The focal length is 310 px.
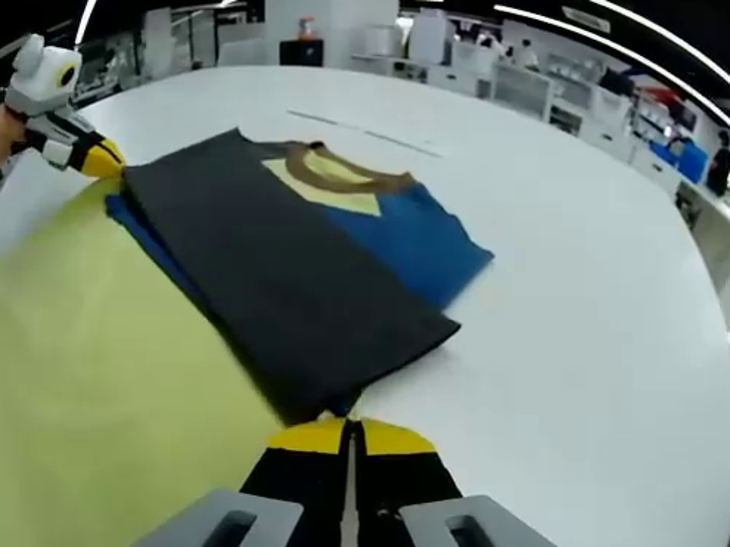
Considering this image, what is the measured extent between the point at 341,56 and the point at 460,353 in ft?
9.743

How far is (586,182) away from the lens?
381 mm

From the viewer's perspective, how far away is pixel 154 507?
2.94 inches

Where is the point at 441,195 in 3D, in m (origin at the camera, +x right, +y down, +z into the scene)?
(0.071, -0.071, 0.275)

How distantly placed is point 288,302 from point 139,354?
0.086 metres

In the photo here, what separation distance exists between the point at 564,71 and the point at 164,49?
23.086 feet

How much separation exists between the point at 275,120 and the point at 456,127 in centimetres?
29.6

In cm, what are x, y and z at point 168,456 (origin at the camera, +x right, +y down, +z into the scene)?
(-7.8, 7.6, 9.3)

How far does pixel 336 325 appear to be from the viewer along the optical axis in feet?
0.485

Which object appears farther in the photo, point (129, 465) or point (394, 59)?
point (394, 59)

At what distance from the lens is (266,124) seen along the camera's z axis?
412mm

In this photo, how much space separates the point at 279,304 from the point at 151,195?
18.3 cm

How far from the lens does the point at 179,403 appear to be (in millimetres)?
113

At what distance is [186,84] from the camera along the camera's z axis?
2.809 feet

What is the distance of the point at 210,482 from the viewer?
90mm

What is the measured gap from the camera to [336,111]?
47.9 cm

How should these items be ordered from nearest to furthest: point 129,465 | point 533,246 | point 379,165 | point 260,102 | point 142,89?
point 129,465 < point 533,246 < point 379,165 < point 260,102 < point 142,89

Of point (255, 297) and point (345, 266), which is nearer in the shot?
point (255, 297)

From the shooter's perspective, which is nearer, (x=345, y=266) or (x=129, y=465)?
(x=129, y=465)

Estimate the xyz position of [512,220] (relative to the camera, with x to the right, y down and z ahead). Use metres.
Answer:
(0.133, -0.047, 0.256)

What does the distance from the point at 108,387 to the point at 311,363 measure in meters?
0.106

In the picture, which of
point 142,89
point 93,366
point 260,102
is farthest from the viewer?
point 142,89

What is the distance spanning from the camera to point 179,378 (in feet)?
0.400
